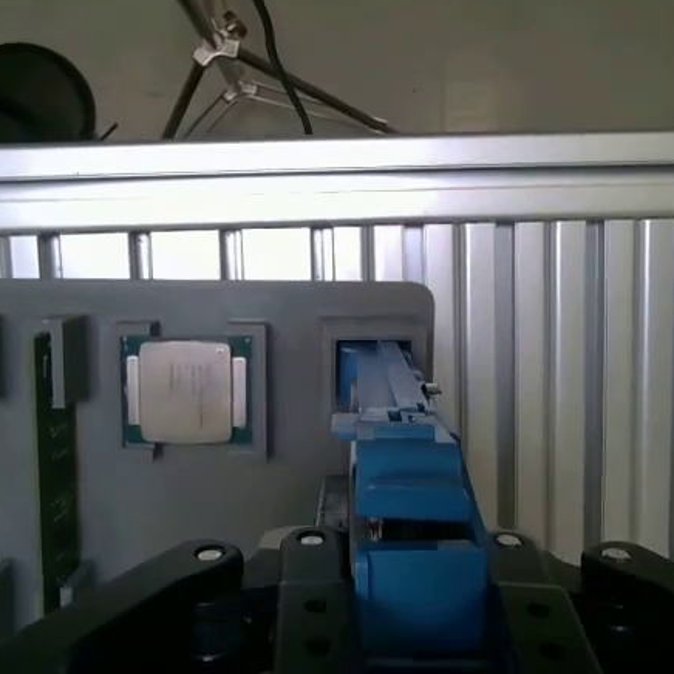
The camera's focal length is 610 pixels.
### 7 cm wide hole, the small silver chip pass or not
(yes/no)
Yes

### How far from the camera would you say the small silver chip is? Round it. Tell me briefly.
The small silver chip is at a depth of 25 cm.

